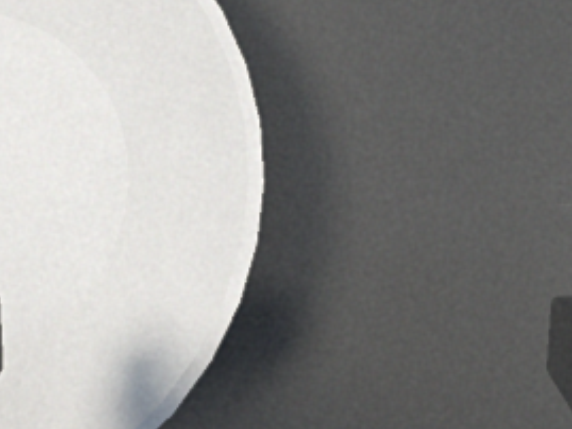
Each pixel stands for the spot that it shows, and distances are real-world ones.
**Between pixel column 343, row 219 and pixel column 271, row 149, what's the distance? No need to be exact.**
1 inch

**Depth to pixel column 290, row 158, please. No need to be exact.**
8 inches

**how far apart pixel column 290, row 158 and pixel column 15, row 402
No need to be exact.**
3 inches

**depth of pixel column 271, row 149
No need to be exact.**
8 inches

